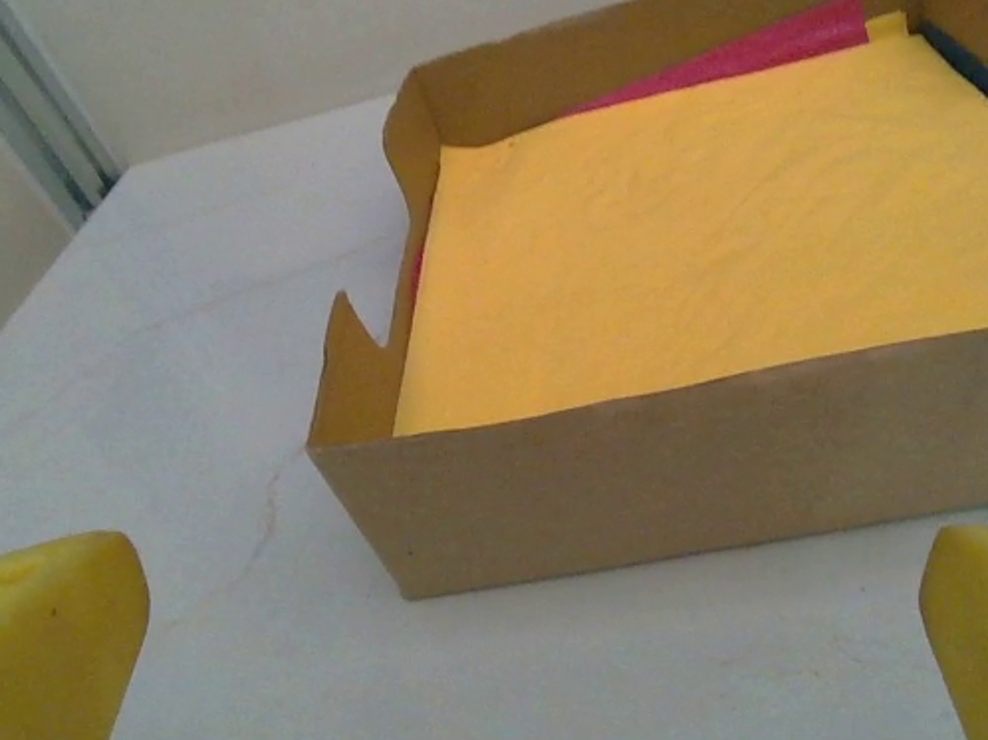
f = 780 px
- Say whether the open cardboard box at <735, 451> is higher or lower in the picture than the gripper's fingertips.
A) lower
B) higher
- B
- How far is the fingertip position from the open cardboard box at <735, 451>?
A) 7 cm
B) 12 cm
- A
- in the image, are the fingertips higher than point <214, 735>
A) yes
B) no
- A
